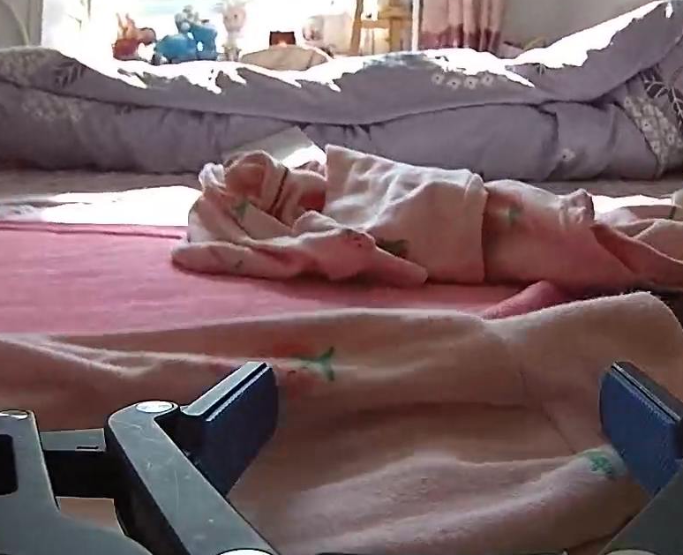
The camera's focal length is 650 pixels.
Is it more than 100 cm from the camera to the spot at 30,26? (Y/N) Y
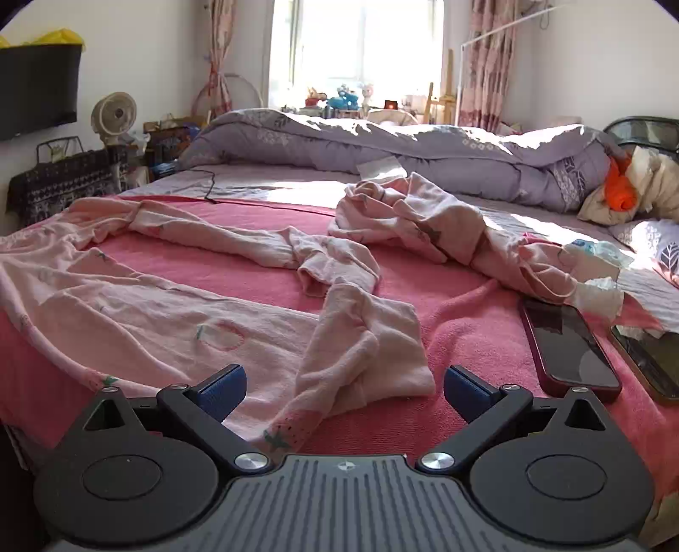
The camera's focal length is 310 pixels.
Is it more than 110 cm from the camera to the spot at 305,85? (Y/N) Y
